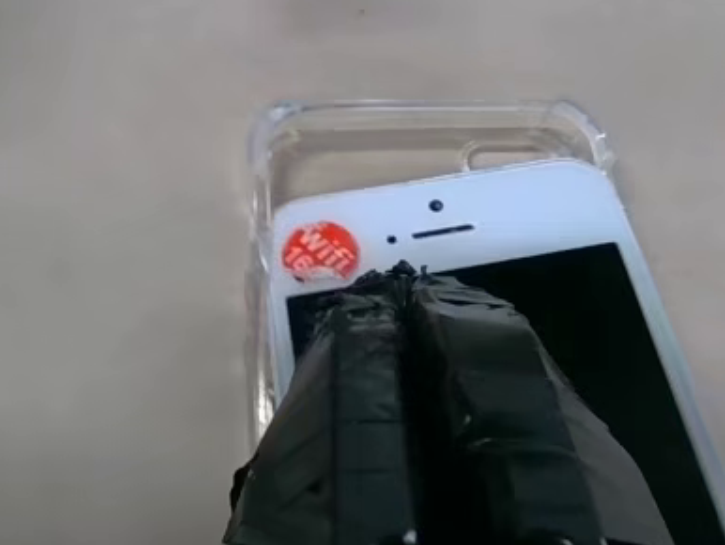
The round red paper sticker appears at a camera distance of 4 inches.
